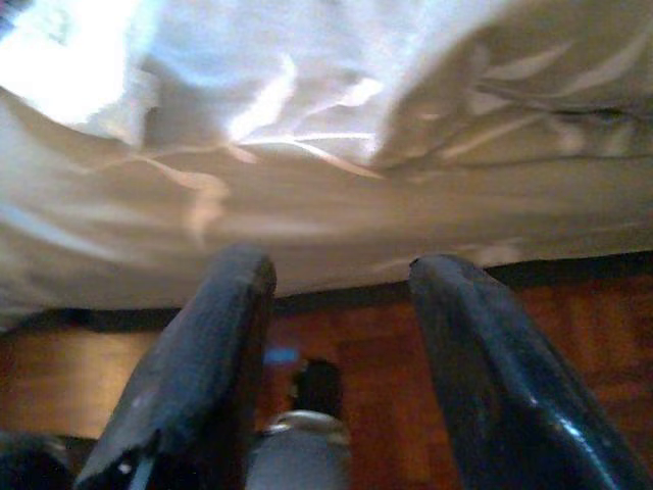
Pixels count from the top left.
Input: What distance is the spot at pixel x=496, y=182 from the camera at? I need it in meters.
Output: Its depth is about 0.310 meters.
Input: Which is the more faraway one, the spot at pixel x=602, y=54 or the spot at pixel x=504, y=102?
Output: The spot at pixel x=504, y=102 is further away.
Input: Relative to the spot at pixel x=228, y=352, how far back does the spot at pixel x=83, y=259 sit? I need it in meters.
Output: The spot at pixel x=83, y=259 sits 0.214 meters further back.
